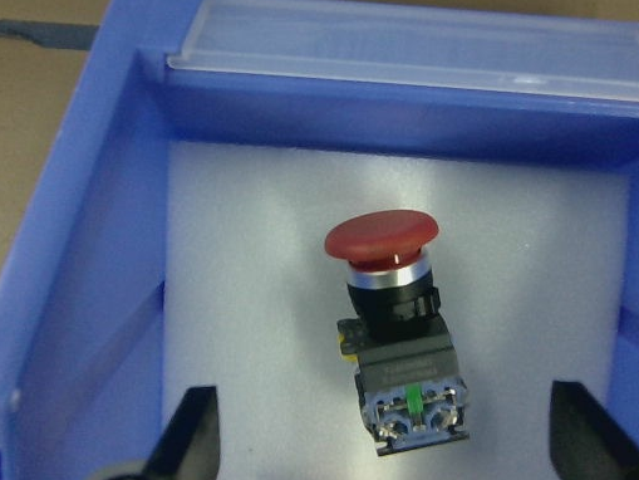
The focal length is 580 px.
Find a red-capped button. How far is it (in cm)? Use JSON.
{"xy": [384, 240], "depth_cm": 18.9}
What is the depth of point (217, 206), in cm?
22.0
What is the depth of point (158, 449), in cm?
11.7
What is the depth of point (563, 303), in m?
0.230
